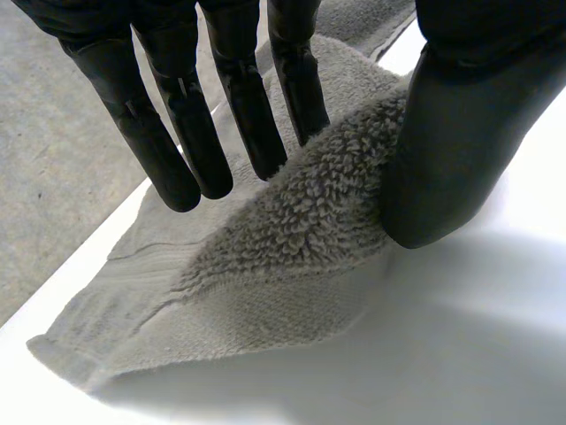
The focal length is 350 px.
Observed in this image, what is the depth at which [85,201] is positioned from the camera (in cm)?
59.1

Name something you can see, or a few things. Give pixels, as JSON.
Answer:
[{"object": "towel", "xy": [301, 230]}]

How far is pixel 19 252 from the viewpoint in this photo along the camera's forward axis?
0.543 meters

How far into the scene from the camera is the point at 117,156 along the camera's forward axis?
616mm

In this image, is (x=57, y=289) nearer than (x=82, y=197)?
Yes

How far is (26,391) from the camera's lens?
26.8 cm

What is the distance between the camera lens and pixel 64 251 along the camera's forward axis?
0.577m

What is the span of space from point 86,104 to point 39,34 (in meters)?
0.115

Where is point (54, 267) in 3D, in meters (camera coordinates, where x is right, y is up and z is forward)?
(-0.380, -0.087, 0.571)

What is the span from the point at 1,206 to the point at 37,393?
40.0 cm

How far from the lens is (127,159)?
626mm

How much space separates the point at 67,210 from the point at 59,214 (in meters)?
0.014

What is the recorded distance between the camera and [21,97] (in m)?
0.533

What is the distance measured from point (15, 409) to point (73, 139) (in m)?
0.446

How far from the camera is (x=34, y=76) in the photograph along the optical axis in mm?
542

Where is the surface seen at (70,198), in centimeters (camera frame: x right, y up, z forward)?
(-35.8, 2.8, 57.8)
